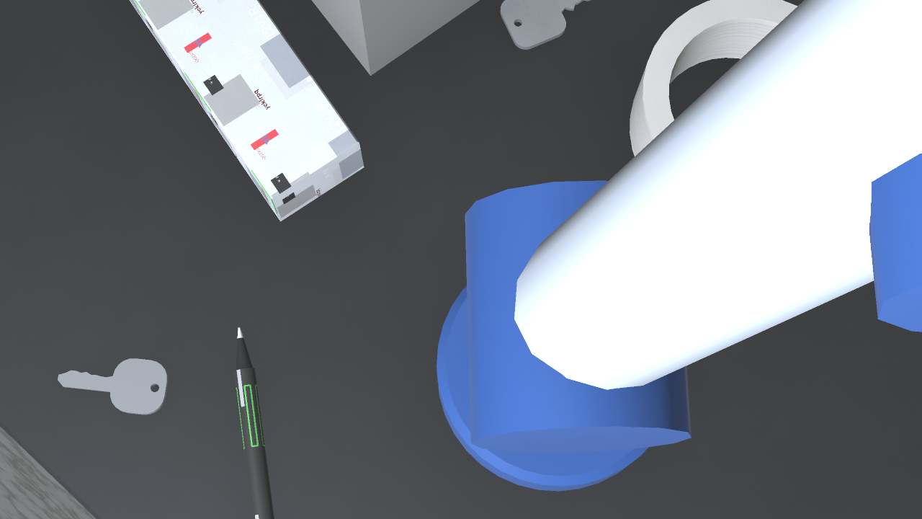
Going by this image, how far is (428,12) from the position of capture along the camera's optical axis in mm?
666

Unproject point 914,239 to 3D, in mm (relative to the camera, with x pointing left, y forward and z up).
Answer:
(-86, 262, 4)

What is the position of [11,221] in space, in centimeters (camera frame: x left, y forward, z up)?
(21.5, 66.7, 1.8)

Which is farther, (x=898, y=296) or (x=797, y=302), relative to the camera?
(x=797, y=302)

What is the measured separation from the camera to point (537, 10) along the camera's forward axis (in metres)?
0.69

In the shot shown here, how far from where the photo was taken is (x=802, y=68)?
0.937ft

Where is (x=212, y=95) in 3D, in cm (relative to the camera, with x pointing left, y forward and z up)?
(11.5, 64.3, 7.6)

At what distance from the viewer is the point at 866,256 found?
309mm

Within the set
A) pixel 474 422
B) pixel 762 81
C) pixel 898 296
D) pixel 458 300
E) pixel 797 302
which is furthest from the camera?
pixel 458 300

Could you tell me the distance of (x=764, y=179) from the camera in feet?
1.01

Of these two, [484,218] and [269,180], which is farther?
[269,180]

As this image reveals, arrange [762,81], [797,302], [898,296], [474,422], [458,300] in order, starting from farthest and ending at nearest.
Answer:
1. [458,300]
2. [474,422]
3. [797,302]
4. [762,81]
5. [898,296]

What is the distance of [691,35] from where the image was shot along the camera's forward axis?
642 millimetres

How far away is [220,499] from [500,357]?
0.20 m

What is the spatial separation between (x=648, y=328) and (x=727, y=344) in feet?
0.09

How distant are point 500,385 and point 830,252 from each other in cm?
20.6

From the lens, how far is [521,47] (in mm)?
690

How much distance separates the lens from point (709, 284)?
0.36m

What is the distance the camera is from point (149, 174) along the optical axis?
67.4cm

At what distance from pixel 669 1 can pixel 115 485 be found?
356 millimetres

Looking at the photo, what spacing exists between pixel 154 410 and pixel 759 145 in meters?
0.41

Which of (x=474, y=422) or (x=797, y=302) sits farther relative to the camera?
(x=474, y=422)

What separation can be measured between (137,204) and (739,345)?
29.5 centimetres
